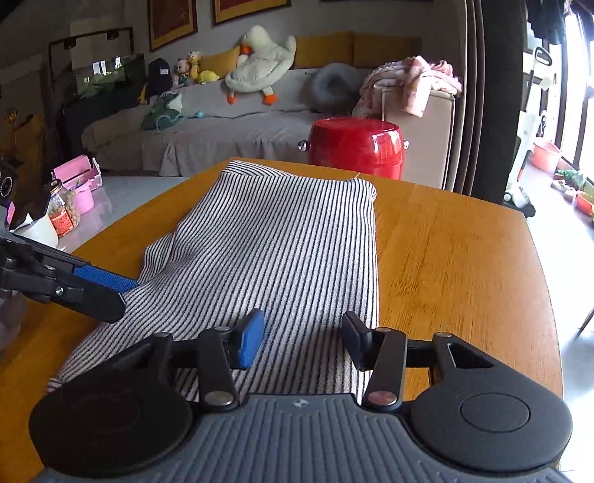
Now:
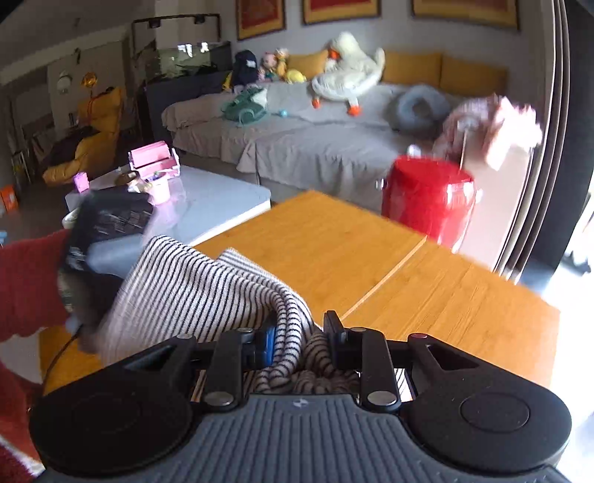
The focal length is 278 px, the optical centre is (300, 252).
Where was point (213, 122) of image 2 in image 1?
[132, 135]
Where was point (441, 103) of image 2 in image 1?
[356, 76]
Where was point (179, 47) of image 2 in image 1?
[94, 65]
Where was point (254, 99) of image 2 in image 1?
[170, 105]
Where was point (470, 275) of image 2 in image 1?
[416, 195]
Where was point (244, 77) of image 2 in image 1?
[158, 86]
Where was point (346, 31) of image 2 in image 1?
[257, 25]
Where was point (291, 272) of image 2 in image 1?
hidden
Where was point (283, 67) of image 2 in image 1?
[196, 69]
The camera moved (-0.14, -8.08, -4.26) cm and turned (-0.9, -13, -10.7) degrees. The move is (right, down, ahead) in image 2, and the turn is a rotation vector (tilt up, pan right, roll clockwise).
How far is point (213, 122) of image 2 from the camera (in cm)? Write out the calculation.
Same point in image 1: (132, 135)
Lens distortion: too large to triangulate
Depth by eye ≈ 183.6 cm
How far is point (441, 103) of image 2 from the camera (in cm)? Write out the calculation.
Same point in image 1: (356, 76)
Lens distortion: too large to triangulate
Depth by eye ≈ 111.9 cm
